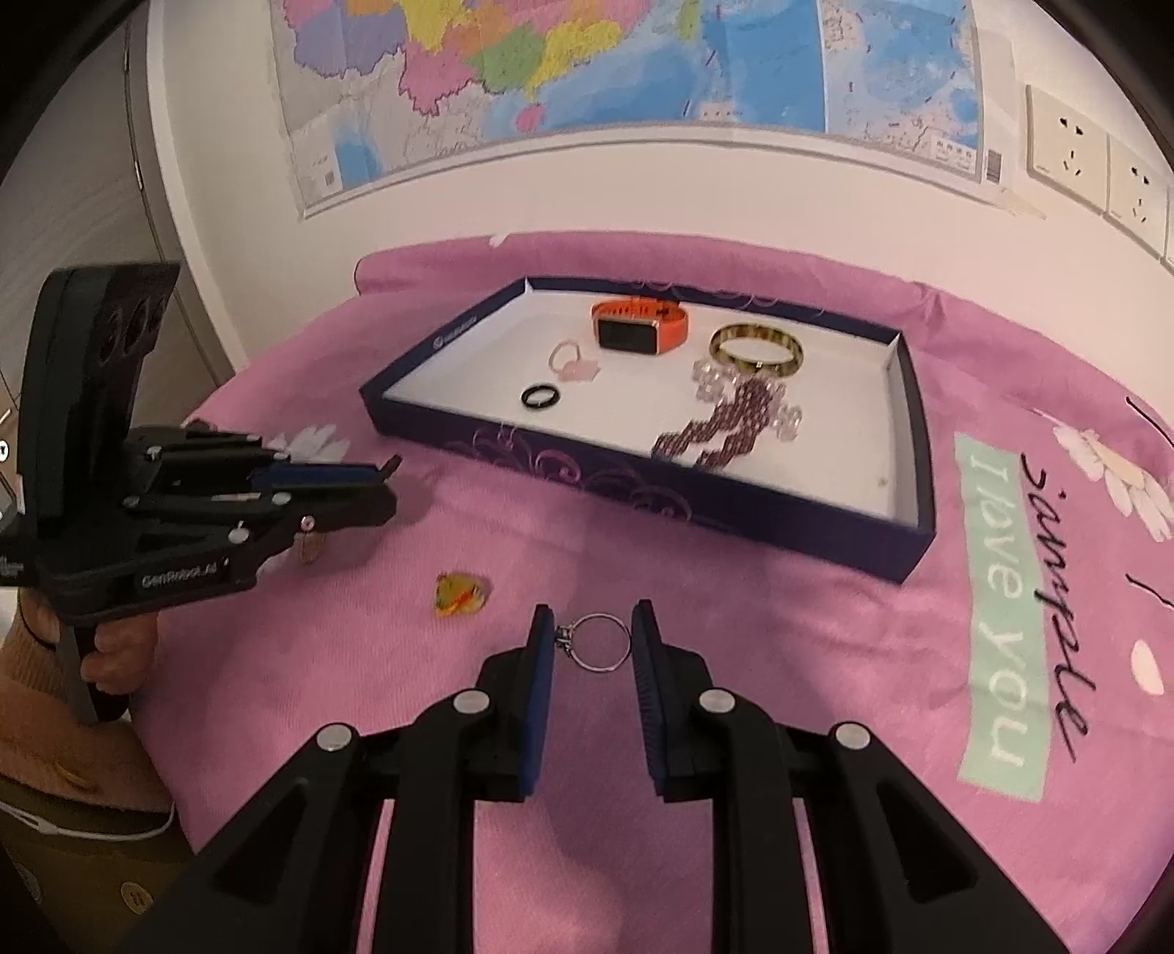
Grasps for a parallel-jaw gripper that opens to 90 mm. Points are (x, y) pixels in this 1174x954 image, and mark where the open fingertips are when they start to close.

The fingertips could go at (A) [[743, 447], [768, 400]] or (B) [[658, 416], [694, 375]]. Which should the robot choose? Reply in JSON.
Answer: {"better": "A", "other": "misses"}

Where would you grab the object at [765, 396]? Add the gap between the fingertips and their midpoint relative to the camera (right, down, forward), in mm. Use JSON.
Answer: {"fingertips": [[700, 409], [787, 433]], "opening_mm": 47, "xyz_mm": [78, -44, 215]}

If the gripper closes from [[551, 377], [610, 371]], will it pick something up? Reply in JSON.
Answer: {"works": false, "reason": "slips"}

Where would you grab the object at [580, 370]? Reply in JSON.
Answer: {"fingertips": [[564, 358], [583, 396]]}

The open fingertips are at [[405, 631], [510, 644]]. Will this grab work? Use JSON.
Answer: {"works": false, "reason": "misses"}

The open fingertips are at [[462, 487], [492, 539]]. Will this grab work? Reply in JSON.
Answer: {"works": false, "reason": "misses"}

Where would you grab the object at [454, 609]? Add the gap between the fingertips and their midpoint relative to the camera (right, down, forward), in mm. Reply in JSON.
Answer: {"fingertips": [[455, 546], [472, 655]], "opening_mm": 53, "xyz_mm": [-50, 34, 167]}

